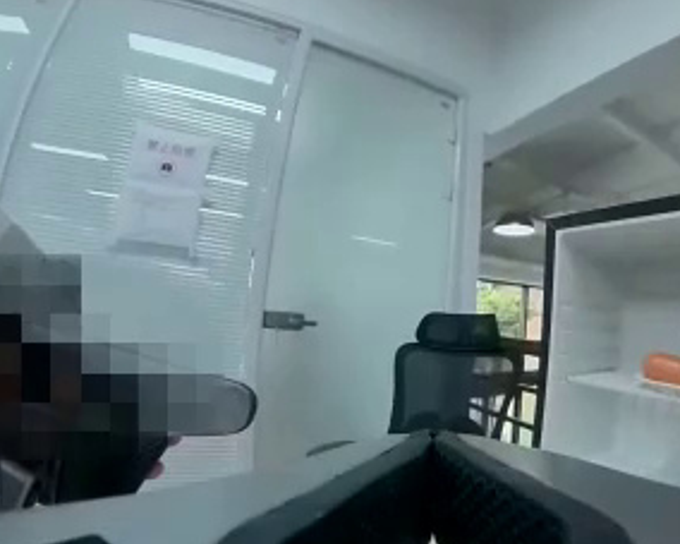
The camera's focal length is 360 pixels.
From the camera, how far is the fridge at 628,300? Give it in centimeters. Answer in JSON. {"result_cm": 54}
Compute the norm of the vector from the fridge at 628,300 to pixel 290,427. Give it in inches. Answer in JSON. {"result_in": 56}
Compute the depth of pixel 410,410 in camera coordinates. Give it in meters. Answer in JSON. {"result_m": 1.38}
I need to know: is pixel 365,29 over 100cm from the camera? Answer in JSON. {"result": true}
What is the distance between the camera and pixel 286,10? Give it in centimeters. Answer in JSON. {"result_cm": 157}
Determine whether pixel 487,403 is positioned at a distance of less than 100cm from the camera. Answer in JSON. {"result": false}
